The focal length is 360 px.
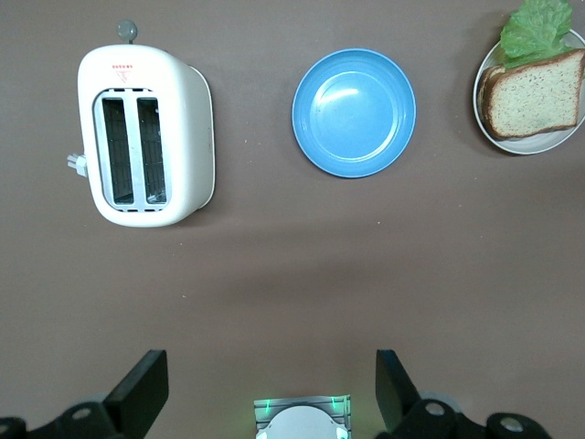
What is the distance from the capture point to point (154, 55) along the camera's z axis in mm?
413

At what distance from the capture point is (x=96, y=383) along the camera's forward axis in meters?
0.70

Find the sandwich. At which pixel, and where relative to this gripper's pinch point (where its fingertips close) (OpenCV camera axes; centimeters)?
[535, 96], offset (37.9, -25.7, 37.6)

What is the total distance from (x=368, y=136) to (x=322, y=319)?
347 millimetres

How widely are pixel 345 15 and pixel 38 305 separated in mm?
744

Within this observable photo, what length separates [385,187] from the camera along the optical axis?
2.031ft

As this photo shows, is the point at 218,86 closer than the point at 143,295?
Yes

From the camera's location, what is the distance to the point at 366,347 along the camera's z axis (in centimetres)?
69.3

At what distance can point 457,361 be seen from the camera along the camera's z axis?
0.71m

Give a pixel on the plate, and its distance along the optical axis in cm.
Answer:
(526, 145), 59.2 cm

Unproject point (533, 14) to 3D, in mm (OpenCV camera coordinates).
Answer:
(349, -307, 517)

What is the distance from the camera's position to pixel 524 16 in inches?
20.47

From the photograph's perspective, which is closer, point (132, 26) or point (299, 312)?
point (132, 26)

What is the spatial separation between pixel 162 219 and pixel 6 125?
1.191 ft

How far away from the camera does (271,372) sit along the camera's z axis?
702 mm

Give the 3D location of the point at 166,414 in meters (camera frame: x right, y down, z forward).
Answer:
(-0.264, 0.393, 0.720)

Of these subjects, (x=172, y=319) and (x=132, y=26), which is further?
(x=172, y=319)

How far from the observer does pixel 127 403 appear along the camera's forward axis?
116mm

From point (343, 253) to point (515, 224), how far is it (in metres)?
0.32
